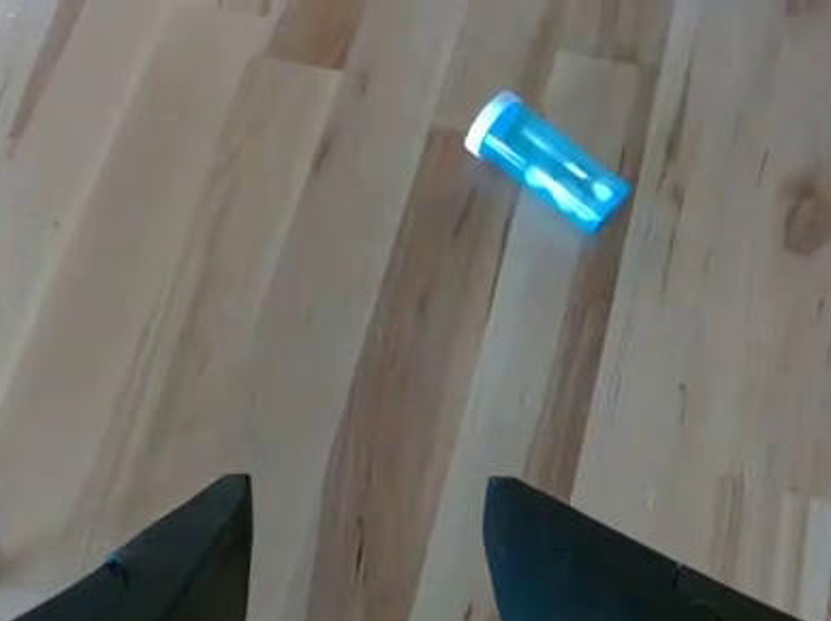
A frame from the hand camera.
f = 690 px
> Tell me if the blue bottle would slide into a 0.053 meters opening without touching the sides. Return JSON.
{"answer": true}
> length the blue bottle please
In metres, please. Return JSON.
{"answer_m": 0.065}
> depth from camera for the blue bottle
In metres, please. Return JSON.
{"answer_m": 0.268}
